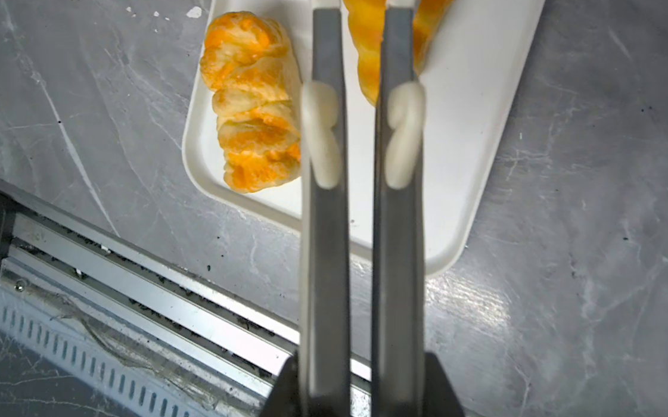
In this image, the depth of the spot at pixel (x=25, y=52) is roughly 36.6 centimeters.
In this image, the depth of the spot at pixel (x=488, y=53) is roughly 24.0 centimeters.
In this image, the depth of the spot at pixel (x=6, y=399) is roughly 43.2 centimeters.
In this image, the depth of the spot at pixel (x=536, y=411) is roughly 27.9 centimeters.
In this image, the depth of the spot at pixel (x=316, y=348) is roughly 7.7 centimeters.
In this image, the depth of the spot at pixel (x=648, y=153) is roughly 22.8 centimeters.
